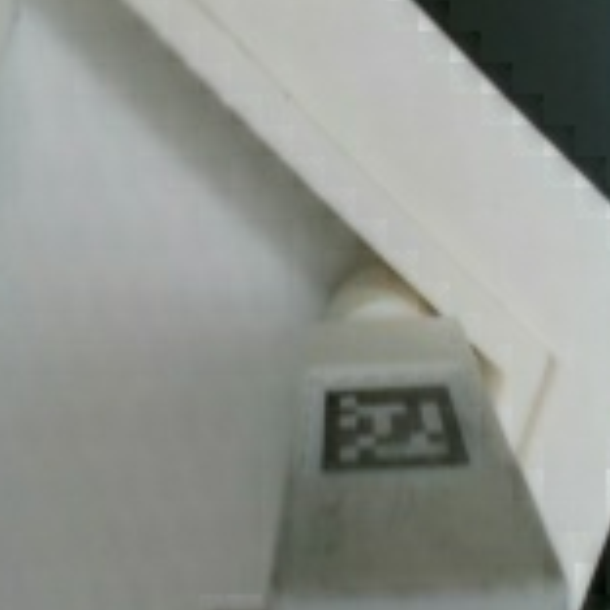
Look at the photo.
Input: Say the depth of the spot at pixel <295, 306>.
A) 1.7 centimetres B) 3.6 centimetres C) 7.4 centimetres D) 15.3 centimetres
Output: D
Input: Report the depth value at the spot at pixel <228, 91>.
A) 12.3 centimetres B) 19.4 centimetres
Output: A
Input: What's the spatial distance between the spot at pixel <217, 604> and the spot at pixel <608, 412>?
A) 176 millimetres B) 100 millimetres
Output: B
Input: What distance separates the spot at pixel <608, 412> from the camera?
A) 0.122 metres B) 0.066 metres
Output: A
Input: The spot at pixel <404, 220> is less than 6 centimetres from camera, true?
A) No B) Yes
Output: A
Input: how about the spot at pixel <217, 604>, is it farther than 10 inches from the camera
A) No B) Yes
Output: A
